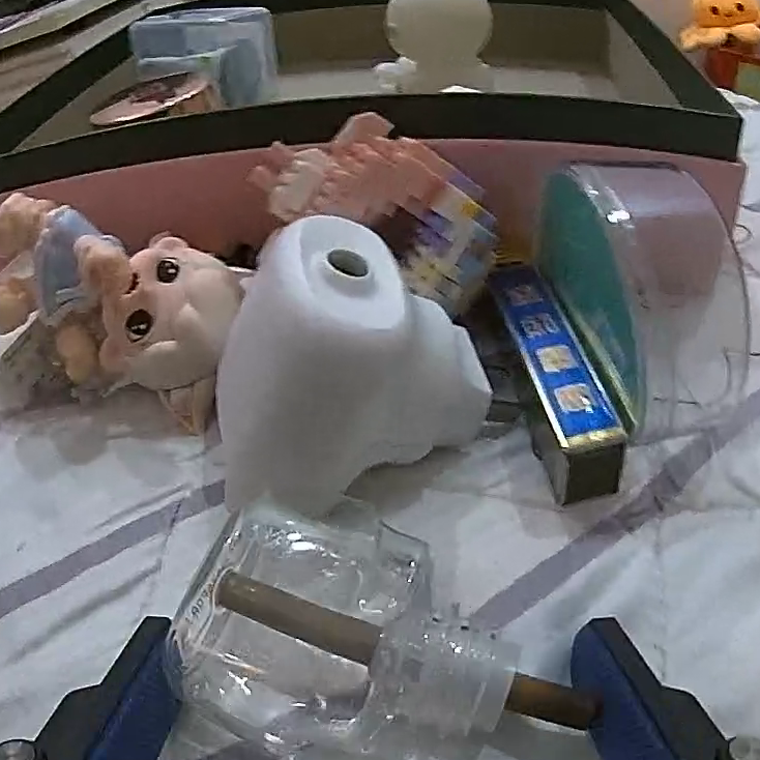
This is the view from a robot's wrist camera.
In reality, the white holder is five centimetres wide.
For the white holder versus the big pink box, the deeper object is the big pink box.
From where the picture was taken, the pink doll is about fifteen centimetres away.
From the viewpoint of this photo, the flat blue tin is fourteen centimetres away.
